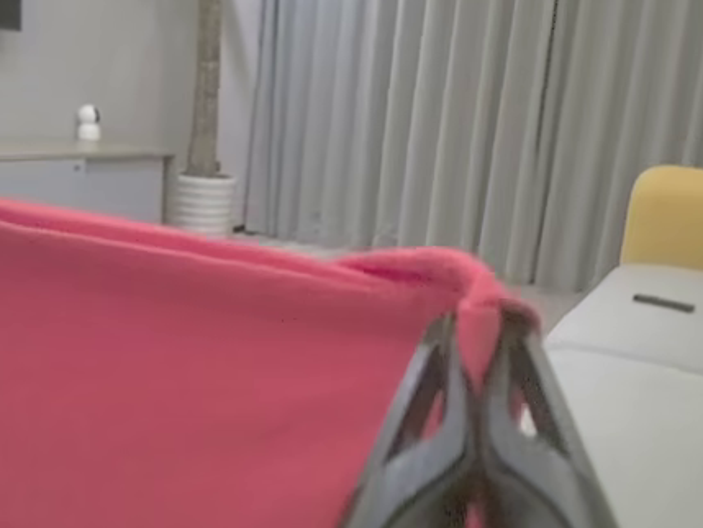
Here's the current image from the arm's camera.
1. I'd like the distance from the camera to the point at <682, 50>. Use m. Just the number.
3.415
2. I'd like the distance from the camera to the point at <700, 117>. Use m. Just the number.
3.417
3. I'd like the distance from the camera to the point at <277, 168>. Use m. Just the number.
4.349
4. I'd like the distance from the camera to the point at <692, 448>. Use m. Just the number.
1.072
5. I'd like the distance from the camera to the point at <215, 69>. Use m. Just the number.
3.694
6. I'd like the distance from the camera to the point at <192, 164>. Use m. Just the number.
3.747
